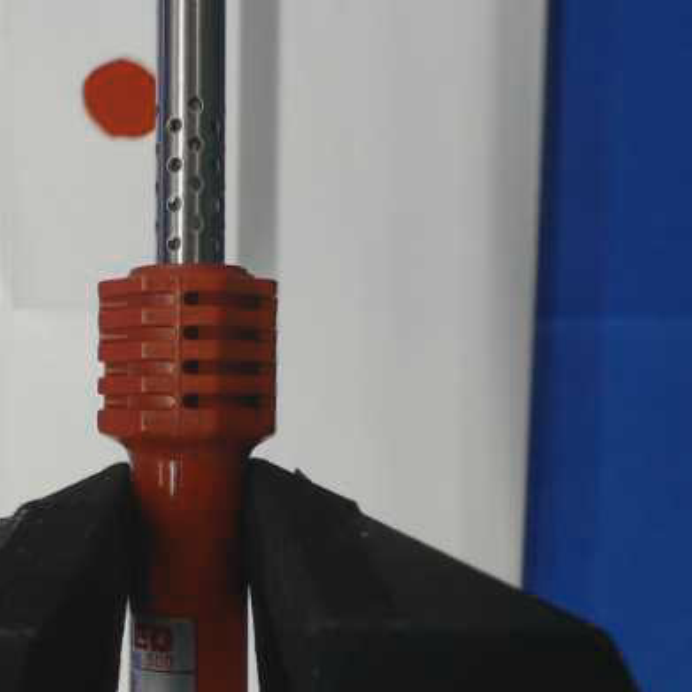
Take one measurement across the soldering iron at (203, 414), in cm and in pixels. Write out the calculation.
True span: about 2.3 cm
Edge pixels: (98, 414), (273, 414)
Span in the image = 273 - 98 = 175 px
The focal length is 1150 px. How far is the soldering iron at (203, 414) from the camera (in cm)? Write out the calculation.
Distance = focal length * true span / span in the image = 1150 * 2.3 / 175 = 15.1 cm
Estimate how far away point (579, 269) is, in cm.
31.7
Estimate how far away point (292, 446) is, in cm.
31.8
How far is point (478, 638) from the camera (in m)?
0.082
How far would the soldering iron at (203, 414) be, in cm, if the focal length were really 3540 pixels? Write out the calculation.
Distance = focal length * true span / span in the image = 3540 * 2.3 / 175 = 46.5 cm
